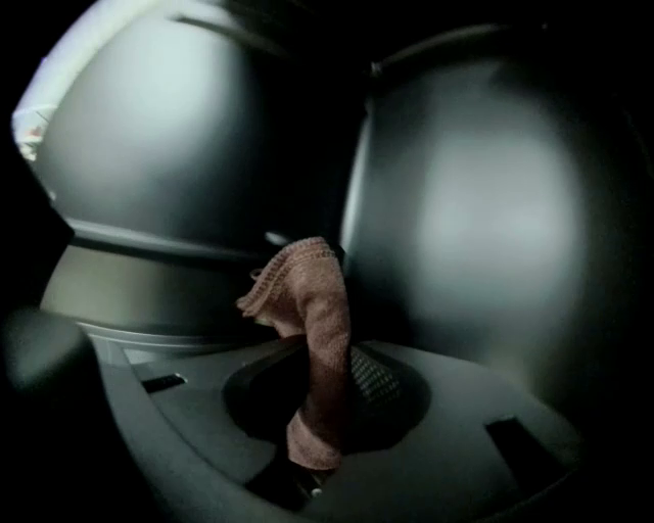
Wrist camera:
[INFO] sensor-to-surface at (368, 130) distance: 155 mm
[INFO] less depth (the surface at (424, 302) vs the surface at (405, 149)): The surface at (424, 302)
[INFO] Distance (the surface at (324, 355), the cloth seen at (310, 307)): 32 mm
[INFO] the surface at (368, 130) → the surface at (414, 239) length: 151 mm
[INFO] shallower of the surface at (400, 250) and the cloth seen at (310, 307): The cloth seen at (310, 307)
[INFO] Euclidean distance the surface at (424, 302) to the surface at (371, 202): 104 mm
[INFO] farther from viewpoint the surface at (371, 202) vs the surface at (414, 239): The surface at (371, 202)
